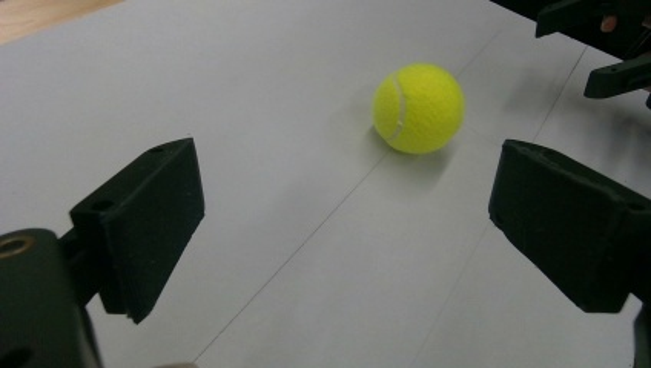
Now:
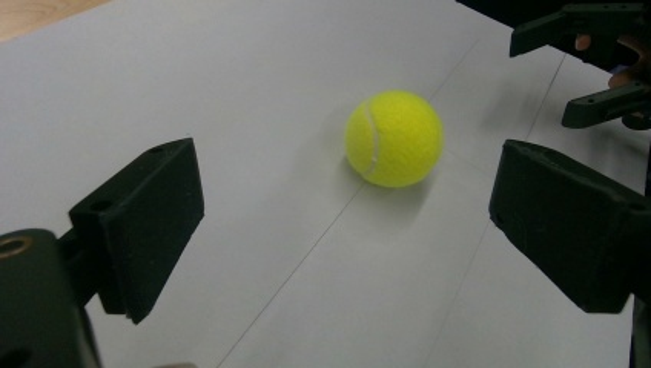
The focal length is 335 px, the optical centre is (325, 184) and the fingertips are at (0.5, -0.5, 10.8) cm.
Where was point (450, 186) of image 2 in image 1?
[470, 158]
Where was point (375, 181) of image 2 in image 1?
[399, 147]
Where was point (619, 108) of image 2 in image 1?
[641, 77]
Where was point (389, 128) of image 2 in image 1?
[415, 94]
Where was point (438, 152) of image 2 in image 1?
[459, 119]
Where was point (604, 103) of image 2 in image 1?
[626, 72]
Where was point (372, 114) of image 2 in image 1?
[399, 82]
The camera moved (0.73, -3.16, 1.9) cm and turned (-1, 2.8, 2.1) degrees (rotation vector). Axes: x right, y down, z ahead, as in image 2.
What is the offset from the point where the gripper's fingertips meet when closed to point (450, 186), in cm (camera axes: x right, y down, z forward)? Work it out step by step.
Same point in image 1: (470, 158)
Lens distortion: small
With the camera's turn undone = (470, 158) rotated by (1, -2.8, -2.1) degrees = (450, 148)
Shift in y = 148 - 186 = -38 px
Pixels from centre = 148 - 184 = -36 px
Depth = (focal length × move down - pixels from centre × move ahead) / shift = (335 × (-3.16) - (-36) × 1.9) / (-38) = (-1058.6 - (-68.4)) / (-38) = -990.2 / (-38) = 26.1 cm
Right of the camera = (x - centre x) × depth / focal length = (450 - 325) × 26.1 / 335 = 9.7 cm
Down from the camera = (y - centre y) × depth / focal length = (186 - 184) × 26.1 / 335 = 0.2 cm
From the fingertips = (right, down, depth) - fingertips = (9.7, 0.2, 26.1) - (0.5, -0.5, 10.8) = (9.2, 0.7, 15.3) cm
Between the fingers? no
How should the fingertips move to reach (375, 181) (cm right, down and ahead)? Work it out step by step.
Same point in image 1: (399, 147)
Lens distortion: small
With the camera's turn undone = (399, 147) rotated by (1, -2.8, -2.1) degrees = (381, 139)
Shift in y = 139 - 181 = -42 px
Pixels from centre = 139 - 184 = -45 px
Depth = (focal length × move down - pixels from centre × move ahead) / shift = (335 × (-3.16) - (-45) × 1.9) / (-42) = (-1058.6 - (-85.5)) / (-42) = -973.1 / (-42) = 23.2 cm
Right of the camera = (x - centre x) × depth / focal length = (375 - 325) × 23.2 / 335 = 3.5 cm
Down from the camera = (y - centre y) × depth / focal length = (181 - 184) × 23.2 / 335 = -0.2 cm
From the fingertips = (right, down, depth) - fingertips = (3.5, -0.2, 23.2) - (0.5, -0.5, 10.8) = (3.0, 0.3, 12.4) cm
Between the fingers? no
